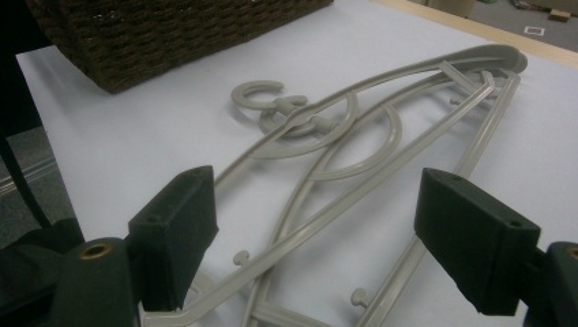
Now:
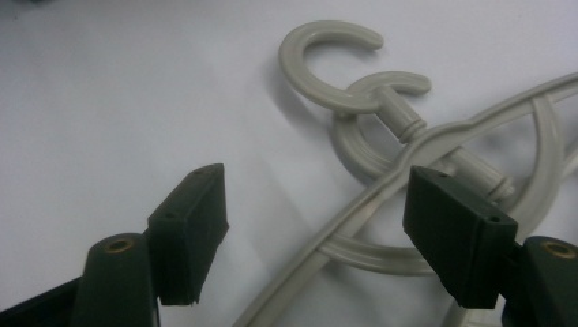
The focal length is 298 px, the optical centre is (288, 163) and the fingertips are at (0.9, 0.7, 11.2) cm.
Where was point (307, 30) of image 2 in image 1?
[245, 85]
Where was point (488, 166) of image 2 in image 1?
[326, 120]
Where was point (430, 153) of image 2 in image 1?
[299, 119]
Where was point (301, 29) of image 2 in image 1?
[242, 84]
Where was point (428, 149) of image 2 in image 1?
[298, 117]
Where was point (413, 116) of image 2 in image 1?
[293, 107]
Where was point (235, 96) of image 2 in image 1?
[212, 116]
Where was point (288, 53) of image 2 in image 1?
[235, 94]
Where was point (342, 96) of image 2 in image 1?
[260, 104]
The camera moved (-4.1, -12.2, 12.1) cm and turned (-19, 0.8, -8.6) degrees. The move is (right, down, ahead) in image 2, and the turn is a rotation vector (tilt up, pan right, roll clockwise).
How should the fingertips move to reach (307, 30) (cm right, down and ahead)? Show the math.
Same point in image 1: (245, 85)
Lens distortion: small
With the camera's turn undone = (245, 85) rotated by (19, -0.8, 8.6) degrees = (256, -43)
Disparity in y = -43 − 30 = -73 px
Pixels from centre = -43 − 163 = -206 px
Depth = (focal length × move down − pixels from centre × move ahead) / disparity = (298 × (-12.2) − (-206) × 12.1) / (-73) = (-3635.6 − (-2492.6)) / (-73) = -1143 / (-73) = 15.7 cm
Right of the camera = (x − centre x) × depth / focal length = (307 − 288) × 15.7 / 298 = 1.0 cm
Down from the camera = (y − centre y) × depth / focal length = (30 − 163) × 15.7 / 298 = -7.0 cm
From the fingertips = (right, down, depth) − fingertips = (1.0, -7.0, 15.7) − (0.9, 0.7, 11.2) = (0.1, -7.7, 4.5) cm
Would closing now pinch that exact spot? no
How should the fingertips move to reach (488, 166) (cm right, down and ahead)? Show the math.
Same point in image 1: (326, 120)
Lens distortion: small
With the camera's turn undone = (326, 120) rotated by (19, -0.8, 8.6) degrees = (340, 17)
Disparity in y = 17 − 166 = -149 px
Pixels from centre = 17 − 163 = -146 px
Depth = (focal length × move down − pixels from centre × move ahead) / disparity = (298 × (-12.2) − (-146) × 12.1) / (-149) = (-3635.6 − (-1766.6)) / (-149) = -1869 / (-149) = 12.5 cm
Right of the camera ≈ 8.5 cm
Down from the camera ≈ 0.2 cm
From the fingertips = (right, down, depth) − fingertips = (8.5, 0.2, 12.5) − (0.9, 0.7, 11.2) = (7.6, -0.5, 1.3) cm
Would closing now pinch that exact spot? no
